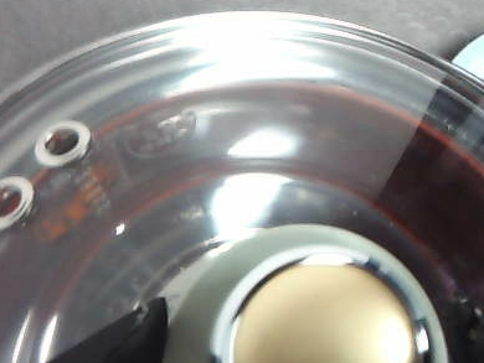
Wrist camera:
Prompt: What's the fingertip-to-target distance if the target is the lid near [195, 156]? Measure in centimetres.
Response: It's 10.7 cm.

